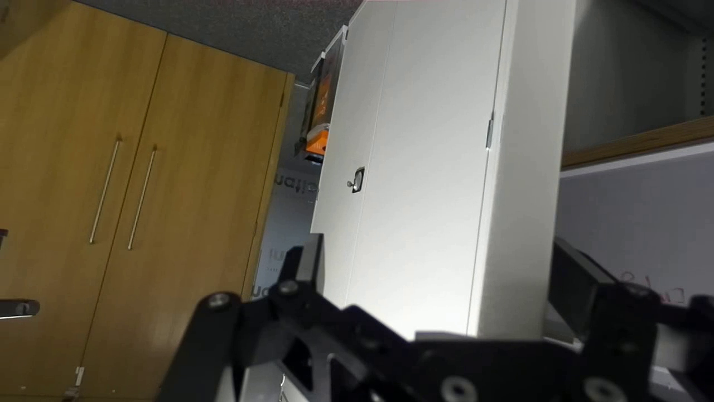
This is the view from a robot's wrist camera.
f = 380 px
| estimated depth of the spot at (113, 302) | 7.8ft. |
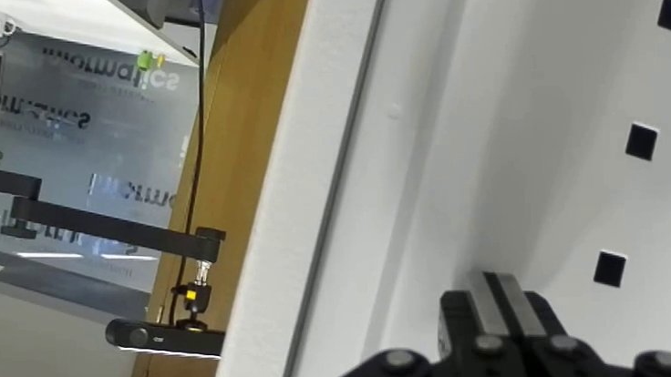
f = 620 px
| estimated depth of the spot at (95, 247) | 11.6ft. |
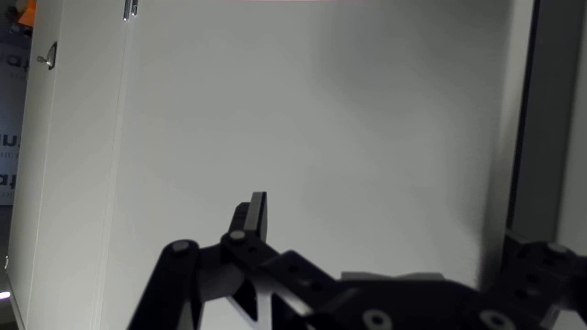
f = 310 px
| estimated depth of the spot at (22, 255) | 4.1ft. |
